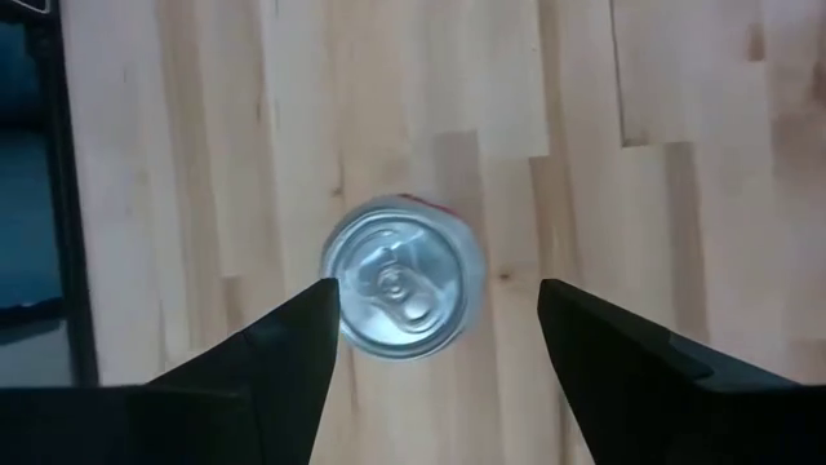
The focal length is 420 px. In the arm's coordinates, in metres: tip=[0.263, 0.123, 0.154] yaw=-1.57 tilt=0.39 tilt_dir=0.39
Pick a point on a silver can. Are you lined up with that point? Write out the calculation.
Silver can: pixel (403, 258)
Going straight down, the gripper lands at: (457, 281)
Error right in the picture: about -0.019 m
Error up in the picture: about 0.008 m
Picture right, in the arm's axes = (cos(yaw), sin(yaw)) = (cos(-1.57), sin(-1.57)) = (0.001, -1.000)
Picture up, in the arm's axes = (-sin(yaw), cos(yaw)) = (1.000, 0.001)
Move = error right * picture right + error up * picture up = -0.019 * (0.001, -1.000) + 0.008 * (1.000, 0.001) = (0.008, 0.019) m
Goal = tip + move = (0.263, 0.123) + (0.008, 0.019) = (0.271, 0.142) m
Length of the move = sqrt(0.008^2 + 0.019^2) = 0.021 m
Lined up (within 0.02 m)? 0.021 >= 0.02, so no
